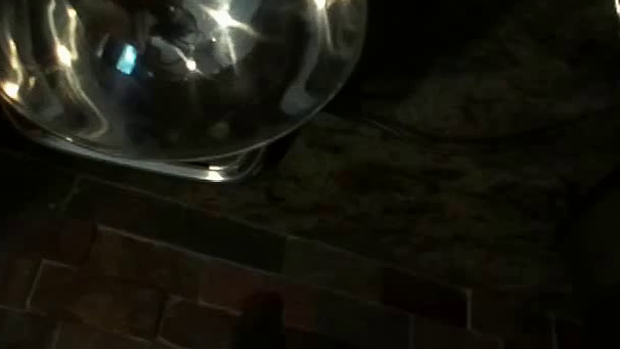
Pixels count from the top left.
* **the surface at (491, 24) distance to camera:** 0.514 meters.
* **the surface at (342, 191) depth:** 0.662 meters.
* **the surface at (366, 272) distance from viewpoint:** 0.721 meters.
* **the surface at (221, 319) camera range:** 0.631 meters.
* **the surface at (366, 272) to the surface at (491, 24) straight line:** 0.293 meters.
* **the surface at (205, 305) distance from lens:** 0.634 meters.
